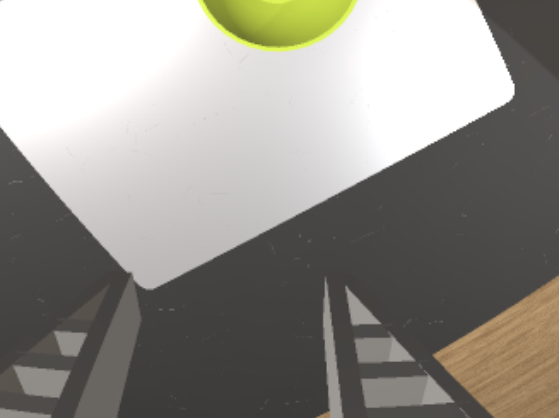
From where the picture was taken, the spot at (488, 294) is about 51.9 centimeters away.
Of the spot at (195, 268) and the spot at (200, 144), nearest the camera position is the spot at (200, 144).
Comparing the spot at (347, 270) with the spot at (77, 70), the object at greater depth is the spot at (347, 270).
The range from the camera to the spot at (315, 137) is 43.1 centimeters.
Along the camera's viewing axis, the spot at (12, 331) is 55.3 centimeters out.
